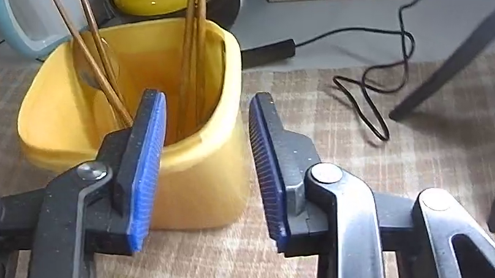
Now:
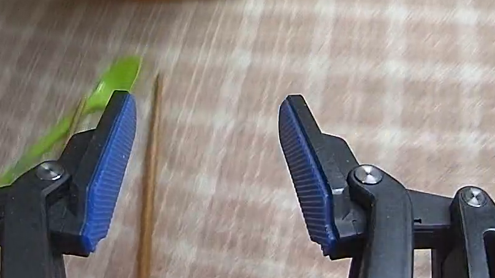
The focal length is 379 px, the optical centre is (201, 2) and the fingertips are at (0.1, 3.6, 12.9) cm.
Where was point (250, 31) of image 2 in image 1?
[229, 264]
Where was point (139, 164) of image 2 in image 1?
out of view
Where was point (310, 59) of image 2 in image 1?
out of view
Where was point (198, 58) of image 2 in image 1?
out of view
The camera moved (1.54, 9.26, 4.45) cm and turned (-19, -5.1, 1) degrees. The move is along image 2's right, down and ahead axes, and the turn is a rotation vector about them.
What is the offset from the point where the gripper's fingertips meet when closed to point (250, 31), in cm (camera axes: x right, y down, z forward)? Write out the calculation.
In image 1: (229, 264)
Lens distortion: too large to triangulate
Estimated depth ≈ 24.2 cm
Right of the camera = (x - centre x) × depth / focal length = (250 - 201) × 24.2 / 379 = 3.1 cm
Down from the camera = (y - centre y) × depth / focal length = (31 - 2) × 24.2 / 379 = 1.9 cm
Offset = (right, down, depth) - fingertips = (3.1, 1.9, 24.2) - (0.1, 3.6, 12.9) = (3.0, -1.7, 11.3) cm
Would closing now pinch that exact spot? no
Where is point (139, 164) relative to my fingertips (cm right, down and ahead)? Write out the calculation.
In image 1: out of view, so can't triangulate
Estimated depth ≈ 21.1 cm
Right of the camera ≈ -3.8 cm
Down from the camera ≈ 9.8 cm
Offset = (right, down, depth) - fingertips = (-3.8, 9.8, 21.1) - (0.1, 3.6, 12.9) = (-3.9, 6.2, 8.2) cm
Would closing now pinch that exact spot? no
